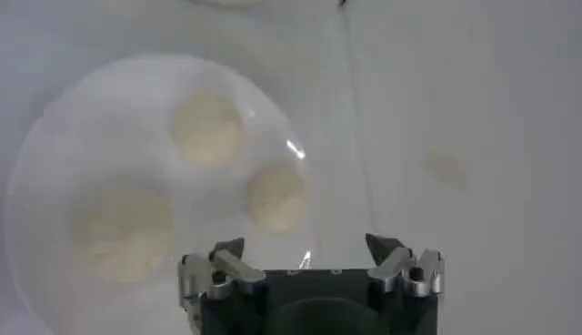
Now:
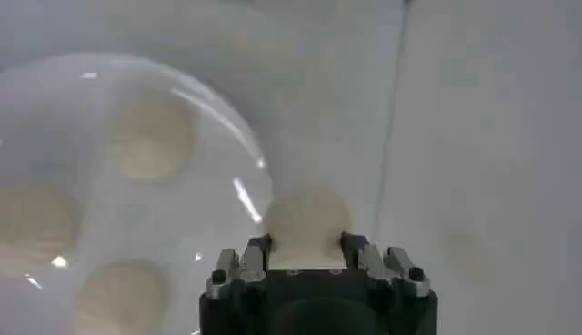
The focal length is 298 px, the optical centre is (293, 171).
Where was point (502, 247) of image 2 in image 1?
[467, 159]
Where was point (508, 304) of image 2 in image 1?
[483, 193]
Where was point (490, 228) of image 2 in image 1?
[455, 151]
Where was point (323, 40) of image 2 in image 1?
[296, 47]
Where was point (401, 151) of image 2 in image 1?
[368, 124]
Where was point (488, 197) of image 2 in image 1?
[447, 132]
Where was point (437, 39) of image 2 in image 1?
[373, 39]
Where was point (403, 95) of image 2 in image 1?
[356, 83]
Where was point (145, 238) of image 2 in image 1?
[221, 229]
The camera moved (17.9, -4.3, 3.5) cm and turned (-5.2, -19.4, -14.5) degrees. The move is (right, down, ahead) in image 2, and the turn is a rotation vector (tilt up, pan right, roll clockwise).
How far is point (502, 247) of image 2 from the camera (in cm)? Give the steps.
Same point in image 1: (467, 159)
Lens distortion: small
Without the rotation = (467, 159) rotated by (5.2, 19.4, 14.5) degrees = (643, 198)
Shift in x = 643 - 502 = 141 px
Pixels from centre = 643 - 293 = 350 px
Depth = (focal length · move right - pixels from centre · move ahead) / shift = (298 · 17.9 - 350 · 3.5) / 141 = (5334.2 - 1225) / 141 = 4109.2 / 141 = 29.1 cm
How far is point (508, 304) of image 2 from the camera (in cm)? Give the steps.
Same point in image 1: (483, 193)
Lens distortion: small
Without the rotation = (483, 193) rotated by (5.2, 19.4, 14.5) degrees = (654, 247)
Shift in x = 654 - 508 = 146 px
Pixels from centre = 654 - 293 = 361 px
Depth = (focal length · move right - pixels from centre · move ahead) / shift = (298 · 17.9 - 361 · 3.5) / 146 = (5334.2 - 1263.5) / 146 = 4070.7 / 146 = 27.9 cm
